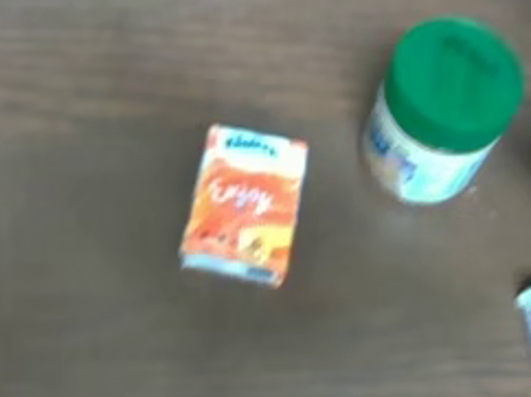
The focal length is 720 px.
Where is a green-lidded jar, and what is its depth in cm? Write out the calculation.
Location: (455, 82)
Endpoints: (397, 197), (484, 24)
Span in pixels = sqrt((484 - 397)^2 + (197 - 24)^2) = 194 px
Physical span ≈ 10.0 cm
Distance = focal length * physical span / span in pixels = 720 * 10.0 / 194 = 37.1 cm
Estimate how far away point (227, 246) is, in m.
0.34
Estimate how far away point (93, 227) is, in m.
0.37
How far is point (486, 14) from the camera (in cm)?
47.7
